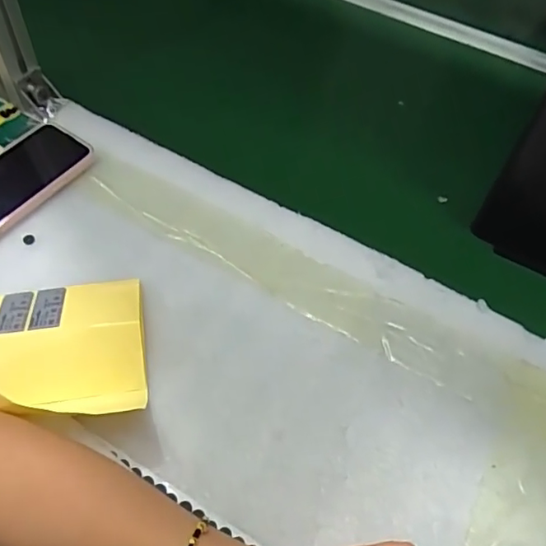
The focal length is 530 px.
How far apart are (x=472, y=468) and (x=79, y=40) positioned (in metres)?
1.250

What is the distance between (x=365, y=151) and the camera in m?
1.083

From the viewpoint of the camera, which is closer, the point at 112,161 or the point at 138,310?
the point at 138,310

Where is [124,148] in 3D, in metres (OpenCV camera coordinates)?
(-0.154, -0.128, 0.551)

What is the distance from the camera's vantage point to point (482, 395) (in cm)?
42.0

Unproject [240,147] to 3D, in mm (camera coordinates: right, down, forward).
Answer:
(-80, -298, 1278)

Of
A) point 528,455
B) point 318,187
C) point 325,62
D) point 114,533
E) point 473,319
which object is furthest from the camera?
point 318,187

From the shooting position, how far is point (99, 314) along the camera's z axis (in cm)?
42.3

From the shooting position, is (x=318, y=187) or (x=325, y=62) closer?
(x=325, y=62)

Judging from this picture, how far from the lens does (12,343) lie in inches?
15.82

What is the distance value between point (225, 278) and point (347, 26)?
537 mm

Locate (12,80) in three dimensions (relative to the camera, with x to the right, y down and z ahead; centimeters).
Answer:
(-27.8, -20.5, 56.7)

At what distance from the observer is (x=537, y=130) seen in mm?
435

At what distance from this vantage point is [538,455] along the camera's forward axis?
0.395m

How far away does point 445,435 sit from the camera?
40.4 cm

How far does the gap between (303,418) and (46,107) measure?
0.438m

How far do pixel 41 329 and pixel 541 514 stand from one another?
391mm

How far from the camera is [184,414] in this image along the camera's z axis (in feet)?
1.326

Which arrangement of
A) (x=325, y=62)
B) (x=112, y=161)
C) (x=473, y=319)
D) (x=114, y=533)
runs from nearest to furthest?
(x=114, y=533), (x=473, y=319), (x=112, y=161), (x=325, y=62)

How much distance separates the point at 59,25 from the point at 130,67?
0.593 ft

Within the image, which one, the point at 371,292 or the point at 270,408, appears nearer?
the point at 270,408

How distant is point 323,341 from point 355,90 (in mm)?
641

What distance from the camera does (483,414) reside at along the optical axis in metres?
0.413
